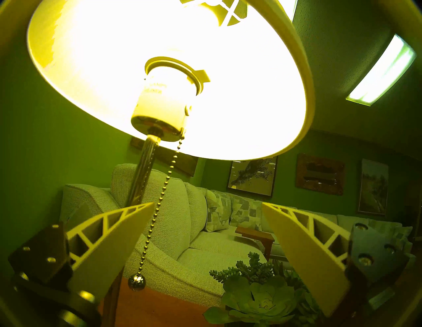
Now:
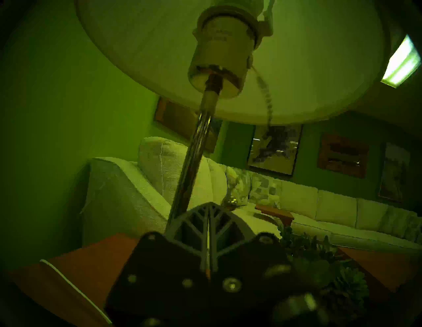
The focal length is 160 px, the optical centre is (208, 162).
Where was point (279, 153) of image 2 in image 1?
[258, 174]
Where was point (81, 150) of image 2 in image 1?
[54, 176]
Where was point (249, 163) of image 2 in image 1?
[229, 186]
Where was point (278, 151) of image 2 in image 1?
[257, 172]
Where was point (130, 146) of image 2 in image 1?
[104, 172]
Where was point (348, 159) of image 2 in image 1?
[324, 177]
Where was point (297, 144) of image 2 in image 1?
[275, 165]
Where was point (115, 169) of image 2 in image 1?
[86, 196]
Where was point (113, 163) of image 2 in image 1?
[83, 190]
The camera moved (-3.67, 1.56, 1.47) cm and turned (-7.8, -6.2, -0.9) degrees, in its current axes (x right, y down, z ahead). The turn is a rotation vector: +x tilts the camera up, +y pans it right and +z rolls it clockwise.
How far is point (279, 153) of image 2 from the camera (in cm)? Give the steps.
Same point in image 1: (258, 174)
Lens distortion: small
Without the rotation = (258, 174) rotated by (7.8, 6.2, 0.9) degrees = (278, 153)
Shift in x = 278 - 279 = -1 px, too small to triangulate
Depth by eye ≈ 270.1 cm
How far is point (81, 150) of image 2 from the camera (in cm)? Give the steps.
Same point in image 1: (54, 176)
Lens distortion: too large to triangulate
Depth by eye ≈ 56.0 cm
